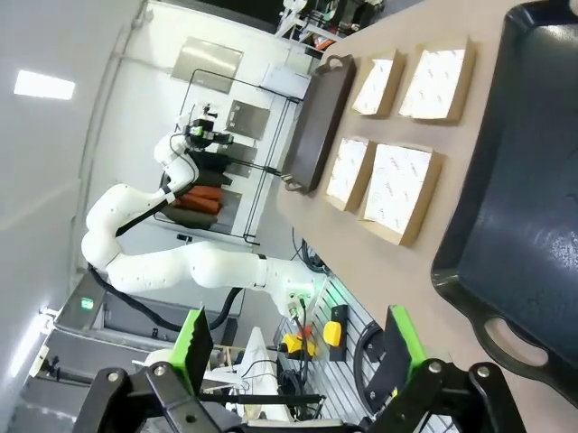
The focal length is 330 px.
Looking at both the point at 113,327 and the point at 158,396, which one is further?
the point at 113,327

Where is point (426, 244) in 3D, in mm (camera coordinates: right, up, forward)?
(189, -29, 426)

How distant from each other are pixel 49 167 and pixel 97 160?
120.6 cm

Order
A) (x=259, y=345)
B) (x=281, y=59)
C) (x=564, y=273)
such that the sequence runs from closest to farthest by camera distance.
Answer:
(x=564, y=273) → (x=259, y=345) → (x=281, y=59)

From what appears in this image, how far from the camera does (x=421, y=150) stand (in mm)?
459

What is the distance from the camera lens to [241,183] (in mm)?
4325

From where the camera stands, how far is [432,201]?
43.4cm

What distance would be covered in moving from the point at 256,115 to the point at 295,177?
342.2cm

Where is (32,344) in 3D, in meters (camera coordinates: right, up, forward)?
(-2.813, -1.309, 2.599)

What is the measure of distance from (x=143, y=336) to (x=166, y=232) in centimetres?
164.4

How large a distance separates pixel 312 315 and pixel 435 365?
3.010 ft

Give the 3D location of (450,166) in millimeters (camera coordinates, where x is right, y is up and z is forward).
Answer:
(221, 80, 411)

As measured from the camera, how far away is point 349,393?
71.1cm

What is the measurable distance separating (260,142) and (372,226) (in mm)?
3895

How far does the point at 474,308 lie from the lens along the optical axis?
307 mm

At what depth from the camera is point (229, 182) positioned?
420.3cm

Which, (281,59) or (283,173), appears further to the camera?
(281,59)

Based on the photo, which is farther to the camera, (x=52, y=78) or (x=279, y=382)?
(x=52, y=78)

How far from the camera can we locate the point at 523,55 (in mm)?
293

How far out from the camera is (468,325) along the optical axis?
325 millimetres

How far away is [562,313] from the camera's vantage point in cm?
21.6

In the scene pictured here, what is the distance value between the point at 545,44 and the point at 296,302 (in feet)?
2.99

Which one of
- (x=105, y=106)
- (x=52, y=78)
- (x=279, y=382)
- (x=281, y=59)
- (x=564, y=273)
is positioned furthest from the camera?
(x=281, y=59)
